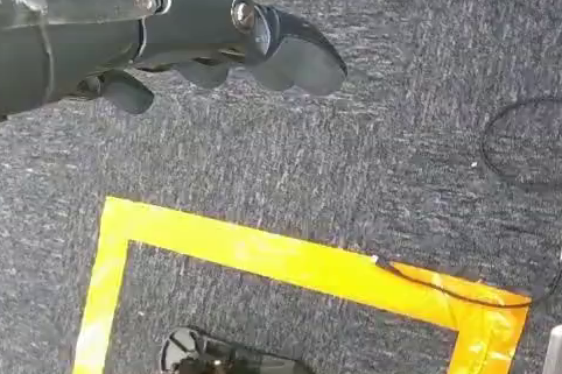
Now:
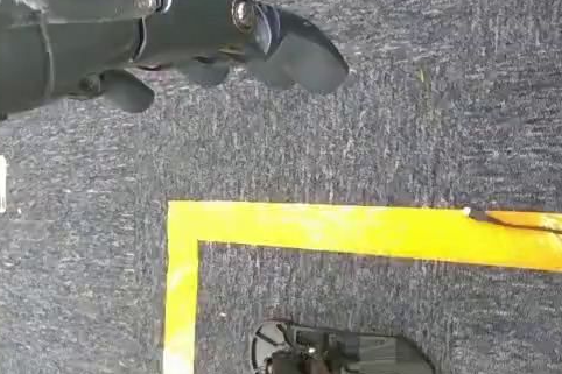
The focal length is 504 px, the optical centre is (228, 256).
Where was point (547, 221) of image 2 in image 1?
[438, 280]
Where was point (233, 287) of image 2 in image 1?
[155, 289]
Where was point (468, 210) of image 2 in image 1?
[375, 258]
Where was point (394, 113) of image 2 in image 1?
[328, 158]
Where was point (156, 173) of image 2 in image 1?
[99, 166]
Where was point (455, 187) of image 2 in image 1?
[368, 235]
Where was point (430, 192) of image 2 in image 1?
[347, 236]
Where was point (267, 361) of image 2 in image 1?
[175, 366]
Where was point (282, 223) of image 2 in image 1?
[211, 237]
